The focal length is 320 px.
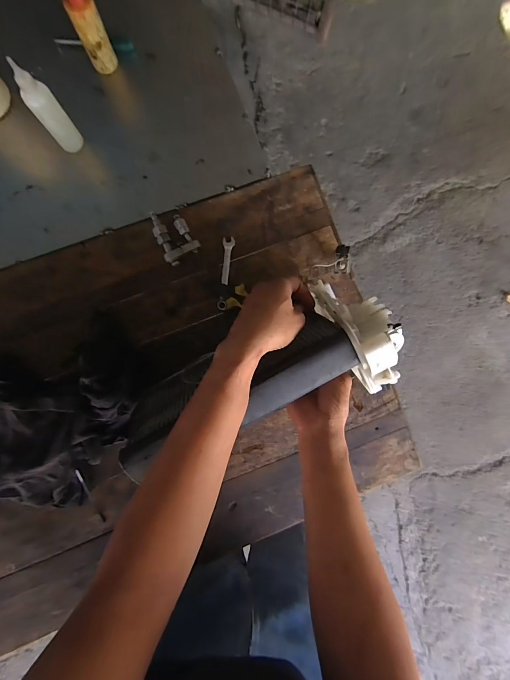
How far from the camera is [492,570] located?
1267mm

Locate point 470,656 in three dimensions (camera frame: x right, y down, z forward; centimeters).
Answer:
(85.9, 126.6, 124.3)

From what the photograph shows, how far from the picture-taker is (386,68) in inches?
54.72

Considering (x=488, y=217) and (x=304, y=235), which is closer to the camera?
(x=304, y=235)

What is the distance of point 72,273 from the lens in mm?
546

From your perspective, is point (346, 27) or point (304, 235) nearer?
point (304, 235)

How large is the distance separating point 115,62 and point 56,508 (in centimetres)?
77.1

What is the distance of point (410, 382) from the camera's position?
4.471ft

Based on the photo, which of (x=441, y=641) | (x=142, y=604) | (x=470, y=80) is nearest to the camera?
(x=142, y=604)

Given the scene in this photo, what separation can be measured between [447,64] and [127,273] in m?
1.742

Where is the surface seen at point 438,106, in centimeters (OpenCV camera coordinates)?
(80.4, -102.2, 138.8)

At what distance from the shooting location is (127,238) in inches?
21.85

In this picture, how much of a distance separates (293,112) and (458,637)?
7.371 feet

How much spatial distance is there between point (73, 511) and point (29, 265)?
428mm

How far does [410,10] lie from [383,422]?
166.2 centimetres

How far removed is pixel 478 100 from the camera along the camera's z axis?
1389 millimetres

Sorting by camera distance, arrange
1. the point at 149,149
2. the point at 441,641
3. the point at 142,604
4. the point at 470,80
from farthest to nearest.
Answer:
the point at 470,80 → the point at 441,641 → the point at 149,149 → the point at 142,604

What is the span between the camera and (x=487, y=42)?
138.8 centimetres

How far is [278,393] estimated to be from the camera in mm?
364

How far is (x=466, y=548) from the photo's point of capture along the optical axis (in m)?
1.257

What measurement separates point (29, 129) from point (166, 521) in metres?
0.683

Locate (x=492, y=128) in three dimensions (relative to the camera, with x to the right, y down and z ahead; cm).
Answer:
(104.4, -92.6, 138.9)

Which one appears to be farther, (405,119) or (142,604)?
(405,119)
